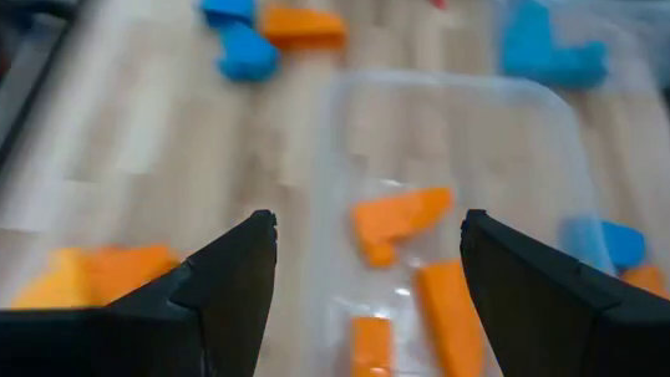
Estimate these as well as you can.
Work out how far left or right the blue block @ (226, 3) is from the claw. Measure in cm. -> Just about 14.0 centimeters to the left.
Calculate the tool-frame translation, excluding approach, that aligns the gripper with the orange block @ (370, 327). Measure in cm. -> Go 2.1 centimeters to the right and 19.9 centimeters down.
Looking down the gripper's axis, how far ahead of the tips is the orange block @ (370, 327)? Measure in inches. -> 6.9 inches forward.
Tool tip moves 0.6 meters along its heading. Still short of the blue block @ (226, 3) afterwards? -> no
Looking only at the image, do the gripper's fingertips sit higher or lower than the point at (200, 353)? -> The gripper's fingertips are higher in the image.
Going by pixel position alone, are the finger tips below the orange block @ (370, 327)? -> No.
